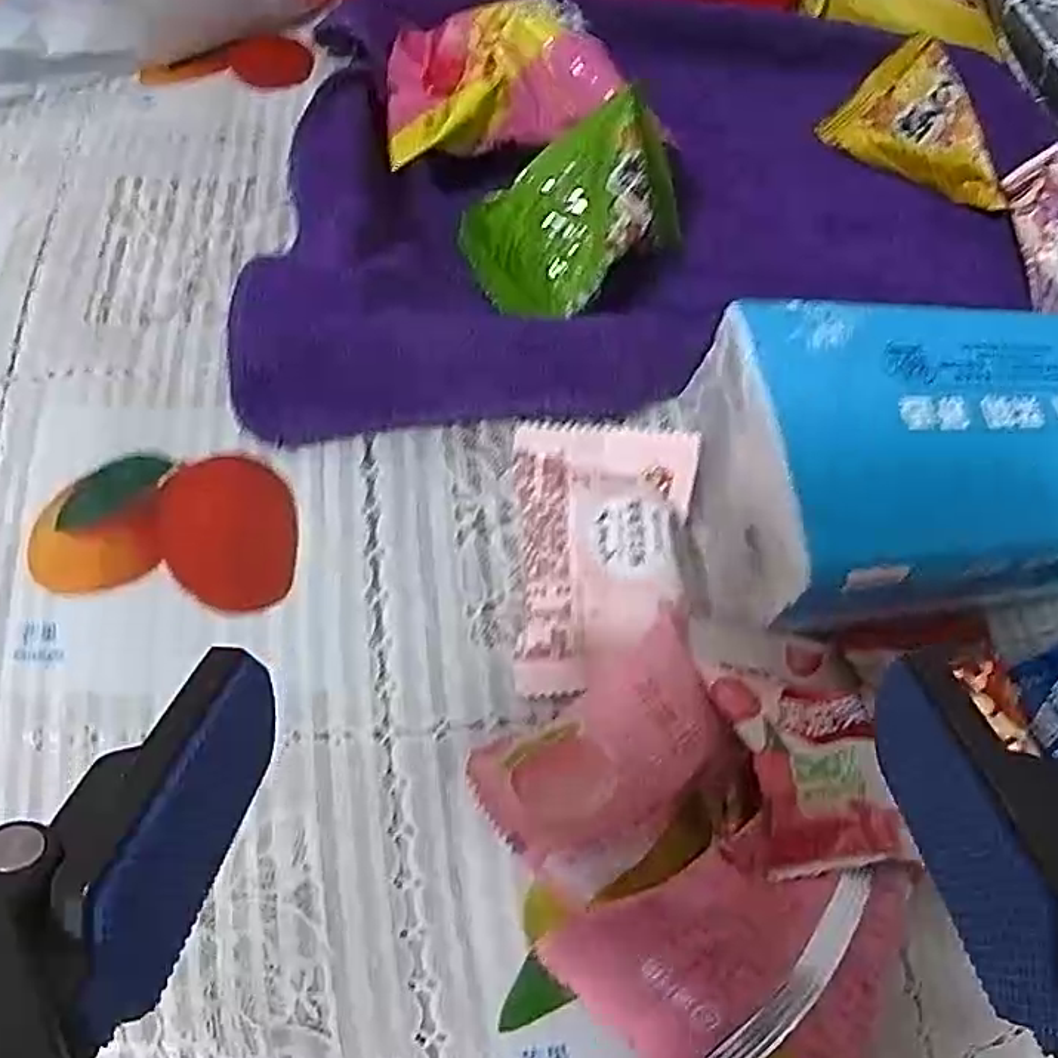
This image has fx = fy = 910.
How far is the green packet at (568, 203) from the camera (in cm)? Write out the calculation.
Actual span ≈ 4.3 cm
Opposite edges: (537, 156), (611, 267)
Apparent span = sqrt((611 - 537)^2 + (267 - 156)^2) = 133 px
Distance = focal length * actual span / apparent span = 910 * 4.3 / 133 = 29.4 cm
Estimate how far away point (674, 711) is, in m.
0.20
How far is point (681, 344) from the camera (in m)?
0.27
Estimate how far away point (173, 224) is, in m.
0.31
